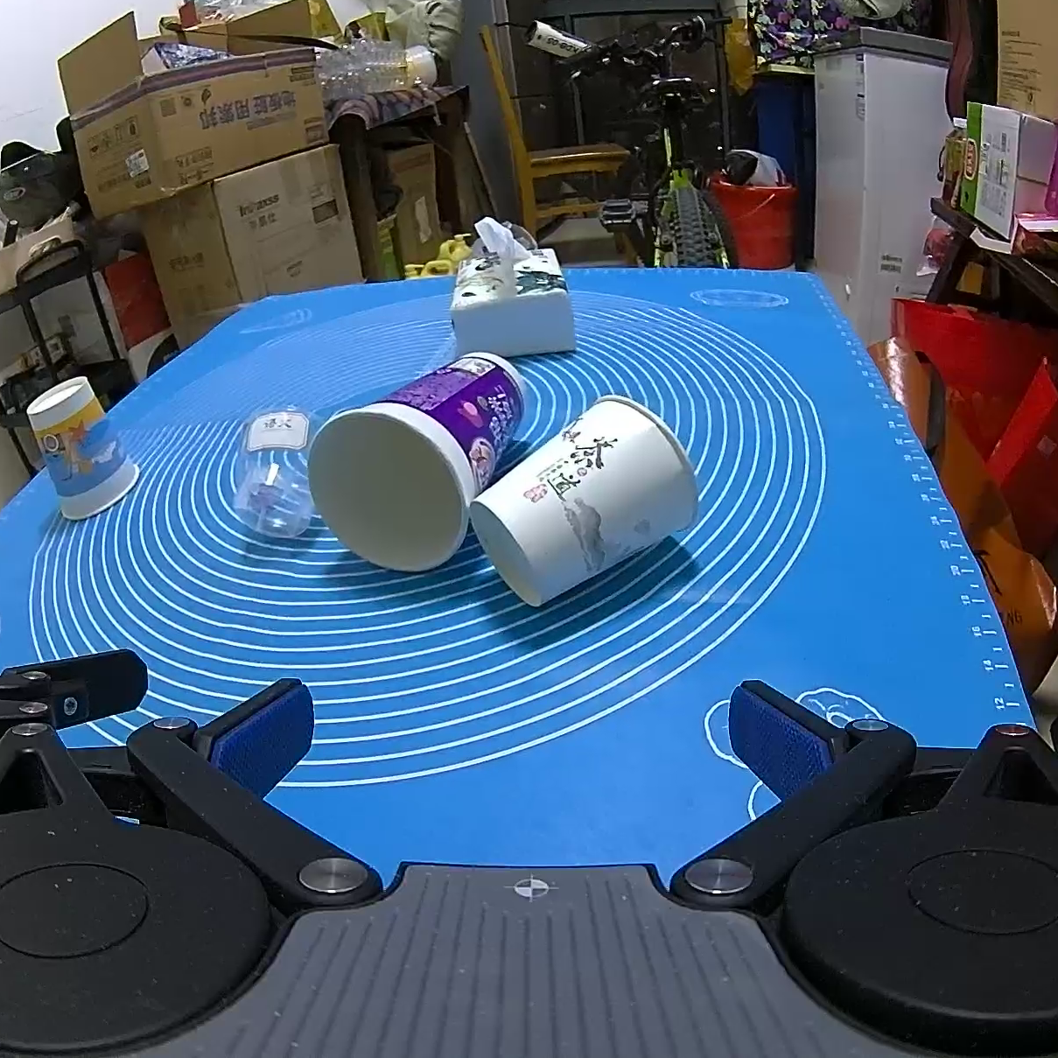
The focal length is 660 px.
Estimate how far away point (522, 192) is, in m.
1.915
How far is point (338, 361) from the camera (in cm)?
53.2
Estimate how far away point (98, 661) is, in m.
0.155
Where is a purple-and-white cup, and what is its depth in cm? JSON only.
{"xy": [399, 467], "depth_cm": 27.4}
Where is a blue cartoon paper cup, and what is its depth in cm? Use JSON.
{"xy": [93, 471], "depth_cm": 37.7}
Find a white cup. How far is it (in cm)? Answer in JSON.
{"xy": [603, 491], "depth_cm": 25.3}
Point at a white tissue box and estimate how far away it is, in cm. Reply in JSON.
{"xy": [506, 309], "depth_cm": 45.9}
